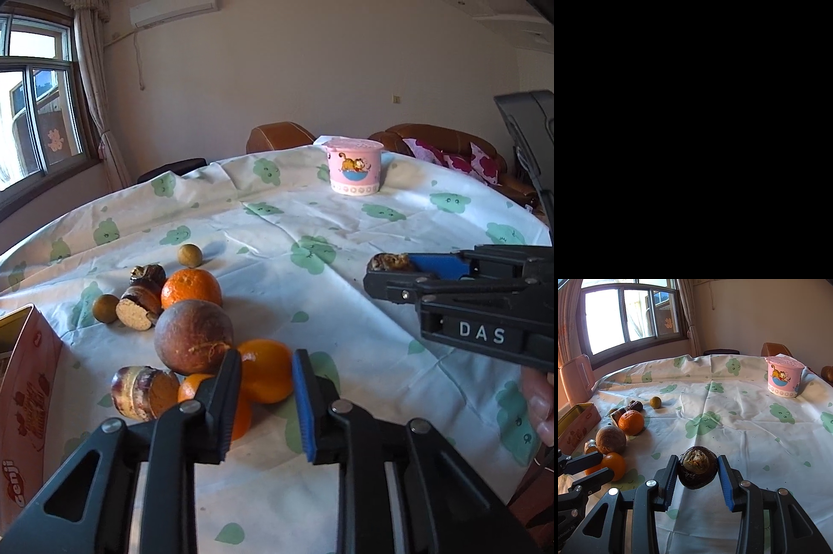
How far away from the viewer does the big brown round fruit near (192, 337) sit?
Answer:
0.126 meters.
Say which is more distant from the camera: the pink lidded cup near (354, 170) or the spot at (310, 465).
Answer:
The pink lidded cup near (354, 170).
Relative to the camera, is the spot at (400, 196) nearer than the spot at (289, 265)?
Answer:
no
